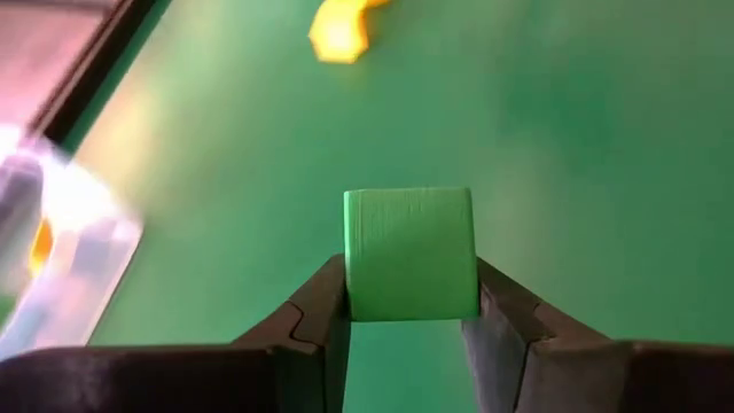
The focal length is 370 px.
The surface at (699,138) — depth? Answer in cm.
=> Roughly 21.2 centimetres.
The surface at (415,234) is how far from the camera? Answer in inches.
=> The camera is 3.3 inches from the surface at (415,234).
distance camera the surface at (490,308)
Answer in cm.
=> Close to 7.7 centimetres.
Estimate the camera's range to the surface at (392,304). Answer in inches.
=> 3.2 inches, roughly.
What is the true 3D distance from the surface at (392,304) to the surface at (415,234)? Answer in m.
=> Around 0.016 metres, point to point.
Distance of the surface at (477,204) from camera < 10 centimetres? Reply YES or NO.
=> NO
